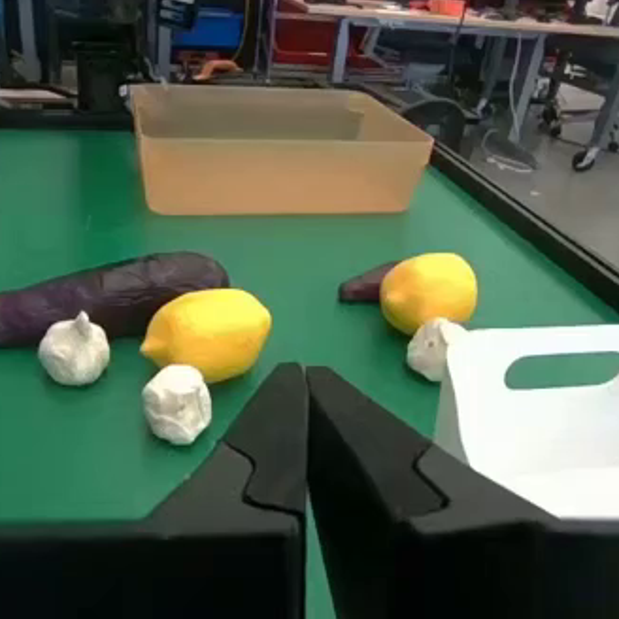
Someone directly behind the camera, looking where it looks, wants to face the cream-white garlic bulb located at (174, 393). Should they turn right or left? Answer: Left
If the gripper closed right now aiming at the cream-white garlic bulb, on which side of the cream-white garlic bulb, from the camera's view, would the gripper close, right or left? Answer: Right
